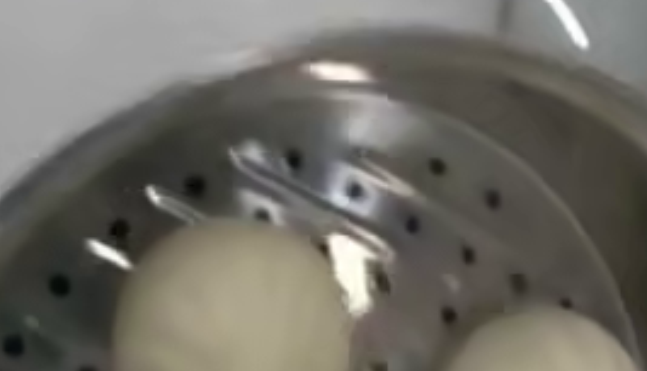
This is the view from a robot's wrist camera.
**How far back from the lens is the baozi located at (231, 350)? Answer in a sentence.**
The range from the camera to the baozi located at (231, 350) is 219 mm.

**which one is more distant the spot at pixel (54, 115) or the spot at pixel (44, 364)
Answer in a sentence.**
Of the pair the spot at pixel (54, 115) and the spot at pixel (44, 364), the one farther out is the spot at pixel (54, 115).

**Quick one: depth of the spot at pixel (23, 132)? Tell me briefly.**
The spot at pixel (23, 132) sits 374 mm from the camera.

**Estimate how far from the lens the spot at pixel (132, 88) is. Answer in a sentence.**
The range from the camera to the spot at pixel (132, 88) is 397 mm.

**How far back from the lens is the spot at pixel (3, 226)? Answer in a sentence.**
By my estimate, the spot at pixel (3, 226) is 203 mm from the camera.

